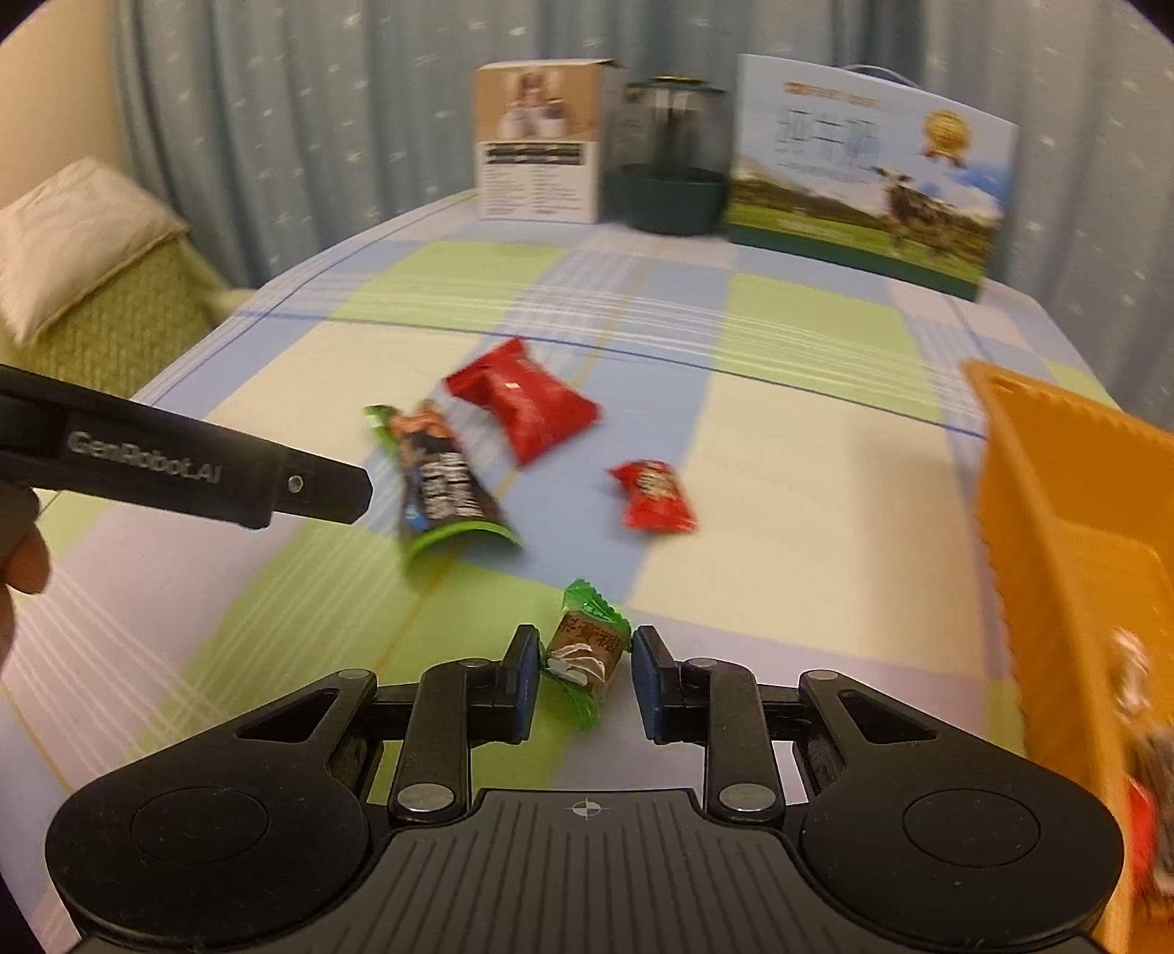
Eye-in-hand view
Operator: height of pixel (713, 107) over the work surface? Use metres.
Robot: 0.135
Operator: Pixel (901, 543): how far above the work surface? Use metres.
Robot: 0.000
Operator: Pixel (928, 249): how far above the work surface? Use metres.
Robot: 0.040
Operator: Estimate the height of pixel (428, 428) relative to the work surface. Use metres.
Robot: 0.023
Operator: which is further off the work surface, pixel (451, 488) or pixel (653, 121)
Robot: pixel (653, 121)
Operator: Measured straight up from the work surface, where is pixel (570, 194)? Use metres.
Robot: 0.030
